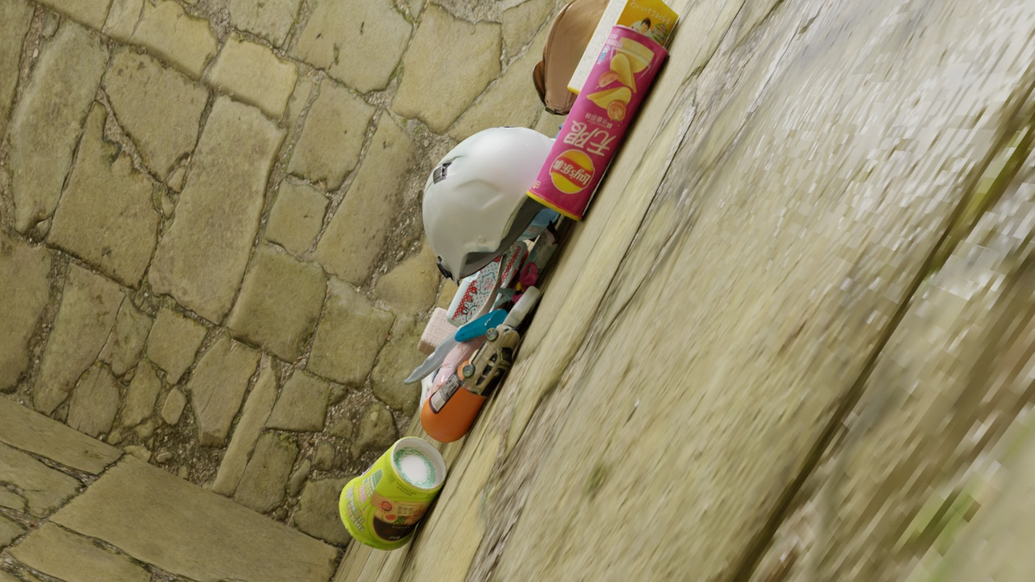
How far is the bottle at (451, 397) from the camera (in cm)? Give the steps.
Edge pixels: (466, 359), (438, 441)
Actual span parallel to the image plane ~ 10.8 cm
Span in the image = sqrt((466 - 438)**2 + (441 - 359)**2) = 87 px
Focal length ~ 740 px
Depth = focal length * actual span / span in the image = 740 * 10.8 / 87 = 91.9 cm
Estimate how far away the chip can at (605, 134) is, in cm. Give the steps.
Edge pixels: (642, 33), (551, 208)
Actual span parallel to the image plane ~ 22.3 cm
Span in the image = sqrt((642 - 551)**2 + (208 - 33)**2) = 197 px
Depth = focal length * actual span / span in the image = 740 * 22.3 / 197 = 83.8 cm
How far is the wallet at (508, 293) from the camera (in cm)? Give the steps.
Edge pixels: (520, 271), (492, 307)
Actual span parallel to the image plane ~ 6.8 cm
Span in the image = sqrt((520 - 492)**2 + (307 - 271)**2) = 46 px
Depth = focal length * actual span / span in the image = 740 * 6.8 / 46 = 109.4 cm
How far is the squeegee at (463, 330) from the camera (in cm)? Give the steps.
Edge pixels: (413, 383), (510, 289)
Actual span parallel to the image plane ~ 20.5 cm
Span in the image = sqrt((510 - 413)**2 + (383 - 289)**2) = 135 px
Depth = focal length * actual span / span in the image = 740 * 20.5 / 135 = 112.4 cm
